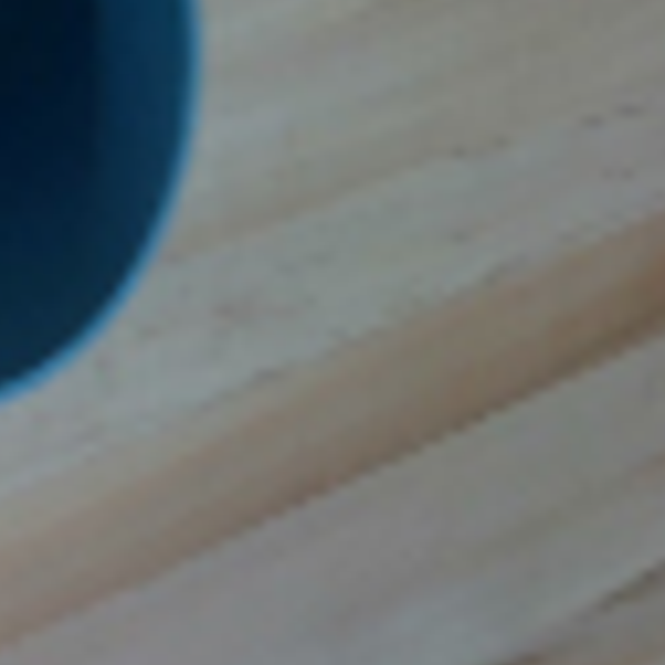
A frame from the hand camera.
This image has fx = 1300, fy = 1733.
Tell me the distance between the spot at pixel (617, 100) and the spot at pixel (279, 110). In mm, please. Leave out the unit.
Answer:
106
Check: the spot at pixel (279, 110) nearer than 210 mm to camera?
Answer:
no
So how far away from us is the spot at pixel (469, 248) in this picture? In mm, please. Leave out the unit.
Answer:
380
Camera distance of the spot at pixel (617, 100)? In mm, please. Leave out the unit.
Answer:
382
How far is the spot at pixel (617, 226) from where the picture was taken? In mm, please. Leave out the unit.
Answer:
398
